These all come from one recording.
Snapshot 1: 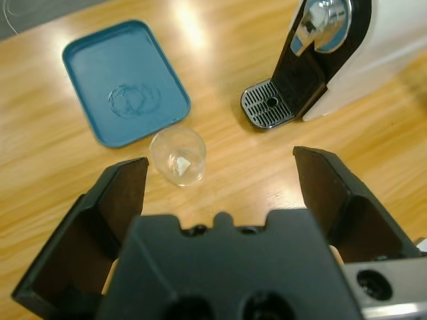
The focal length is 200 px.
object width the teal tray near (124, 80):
17.2cm.
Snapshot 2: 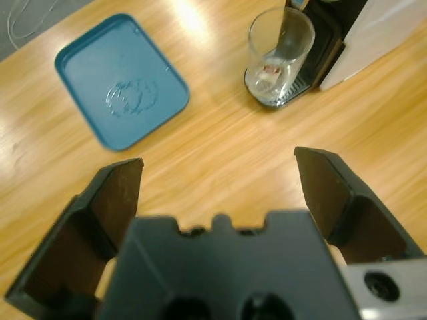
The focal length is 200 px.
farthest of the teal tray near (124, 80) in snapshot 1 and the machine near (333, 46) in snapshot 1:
The teal tray.
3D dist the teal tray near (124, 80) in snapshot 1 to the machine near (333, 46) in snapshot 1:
33.5cm.
